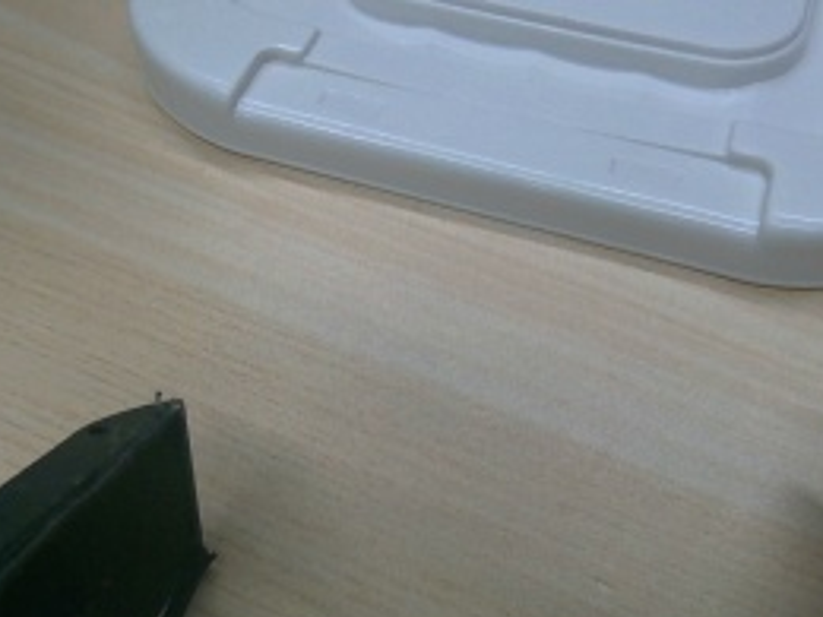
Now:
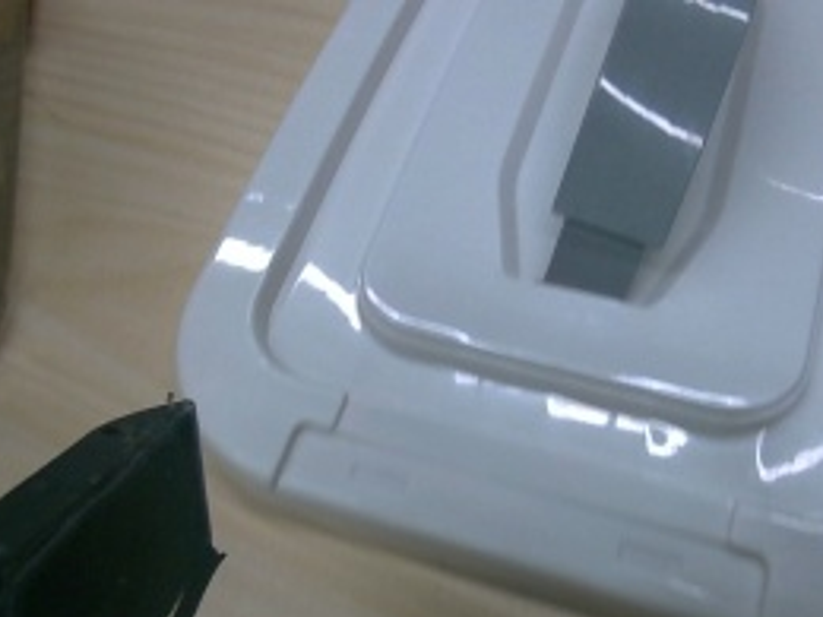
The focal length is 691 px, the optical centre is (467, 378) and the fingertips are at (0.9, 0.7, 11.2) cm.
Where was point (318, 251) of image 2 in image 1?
out of view
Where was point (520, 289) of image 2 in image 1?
out of view
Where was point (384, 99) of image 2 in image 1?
out of view
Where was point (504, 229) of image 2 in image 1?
out of view
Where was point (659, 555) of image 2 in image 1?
[652, 170]
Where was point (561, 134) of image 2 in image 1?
out of view
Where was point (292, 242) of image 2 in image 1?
out of view
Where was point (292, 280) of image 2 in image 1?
out of view
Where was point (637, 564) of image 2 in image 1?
[629, 178]
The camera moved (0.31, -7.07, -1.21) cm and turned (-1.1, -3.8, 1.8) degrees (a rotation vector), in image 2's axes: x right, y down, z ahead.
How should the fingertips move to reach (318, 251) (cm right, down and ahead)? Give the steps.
Match in image 1: out of view, so can't triangulate
Depth by eye ≈ 16.3 cm
Right of the camera = (x − centre x) × depth / focal length = (318 − 467) × 16.3 / 691 = -3.5 cm
Down from the camera = (y − centre y) × depth / focal length = (251 − 378) × 16.3 / 691 = -3.0 cm
Offset = (right, down, depth) − fingertips = (-3.5, -3.0, 16.3) − (0.9, 0.7, 11.2) = (-4.4, -3.7, 5.1) cm
Between the fingers? no
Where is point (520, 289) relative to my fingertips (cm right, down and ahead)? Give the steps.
Match in image 1: out of view, so can't triangulate
Depth by eye ≈ 15.0 cm
Right of the camera = (x − centre x) × depth / focal length = (520 − 467) × 15.0 / 691 = 1.2 cm
Down from the camera = (y − centre y) × depth / focal length = (289 − 378) × 15.0 / 691 = -1.9 cm
Offset = (right, down, depth) − fingertips = (1.2, -1.9, 15.0) − (0.9, 0.7, 11.2) = (0.3, -2.6, 3.8) cm
Between the fingers? no
